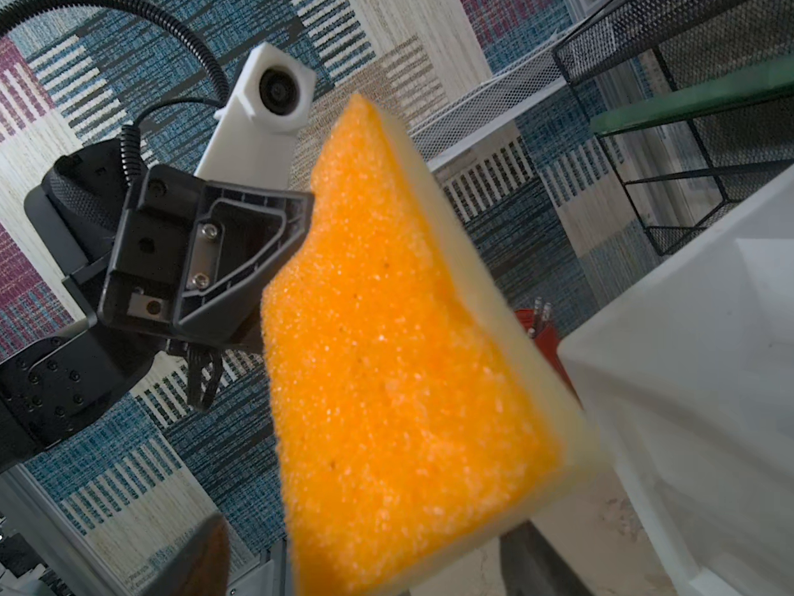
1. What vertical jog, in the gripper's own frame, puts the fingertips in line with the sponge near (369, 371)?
Up 1.3 inches.
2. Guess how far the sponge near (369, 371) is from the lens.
~3.7 inches.
